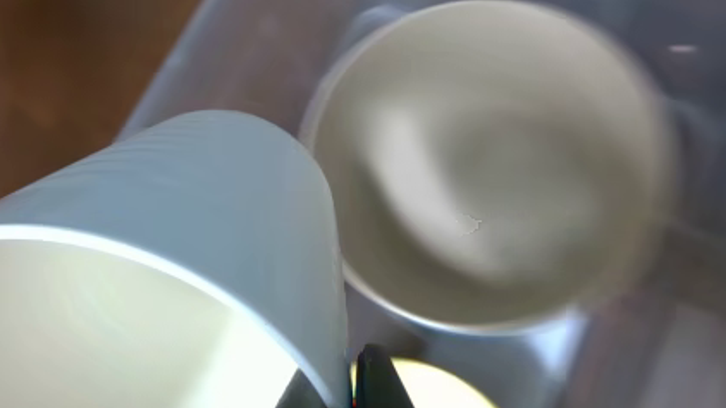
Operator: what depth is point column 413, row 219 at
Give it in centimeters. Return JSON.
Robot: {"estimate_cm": 32.9}
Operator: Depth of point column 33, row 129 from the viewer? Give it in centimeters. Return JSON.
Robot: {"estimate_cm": 43.9}
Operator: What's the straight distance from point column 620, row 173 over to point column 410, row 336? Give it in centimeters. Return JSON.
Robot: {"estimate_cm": 15.0}
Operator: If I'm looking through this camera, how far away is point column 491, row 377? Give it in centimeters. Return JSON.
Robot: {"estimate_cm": 32.4}
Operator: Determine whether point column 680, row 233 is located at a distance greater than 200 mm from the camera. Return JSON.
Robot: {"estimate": true}
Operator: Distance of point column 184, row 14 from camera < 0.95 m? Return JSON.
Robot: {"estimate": true}
